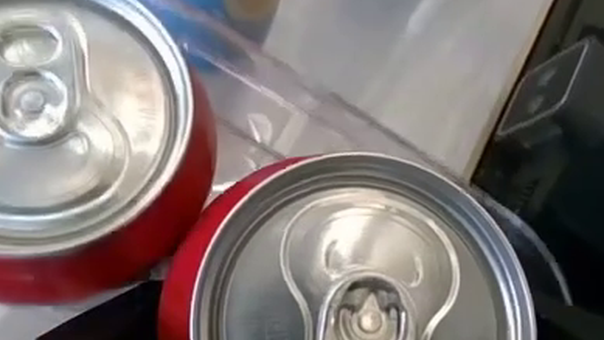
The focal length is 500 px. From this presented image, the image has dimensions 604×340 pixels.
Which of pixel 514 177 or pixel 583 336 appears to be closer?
pixel 583 336

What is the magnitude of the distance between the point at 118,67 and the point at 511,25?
274 mm

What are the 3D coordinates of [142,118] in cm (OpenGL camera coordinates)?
(-2.8, 0.9, -9.0)

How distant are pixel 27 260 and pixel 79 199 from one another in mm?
13

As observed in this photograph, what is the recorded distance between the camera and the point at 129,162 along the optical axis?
3.38 inches

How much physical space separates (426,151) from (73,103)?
0.674 ft

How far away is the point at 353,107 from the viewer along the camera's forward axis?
0.260 meters

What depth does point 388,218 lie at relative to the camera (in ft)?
0.264

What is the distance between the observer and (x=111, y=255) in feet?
0.292

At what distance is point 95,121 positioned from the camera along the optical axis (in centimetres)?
8.6

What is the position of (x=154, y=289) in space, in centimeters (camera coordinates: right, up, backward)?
(-2.9, -2.3, -9.6)

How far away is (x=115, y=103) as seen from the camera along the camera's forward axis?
8.9 cm

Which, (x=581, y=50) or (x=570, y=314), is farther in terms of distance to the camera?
(x=581, y=50)

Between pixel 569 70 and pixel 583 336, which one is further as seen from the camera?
pixel 569 70

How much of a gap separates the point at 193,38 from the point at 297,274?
0.171 meters

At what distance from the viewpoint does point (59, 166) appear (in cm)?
8.1

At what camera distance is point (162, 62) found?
0.095 meters

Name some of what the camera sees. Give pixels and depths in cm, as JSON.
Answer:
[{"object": "red can", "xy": [357, 320], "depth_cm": 7.4}]
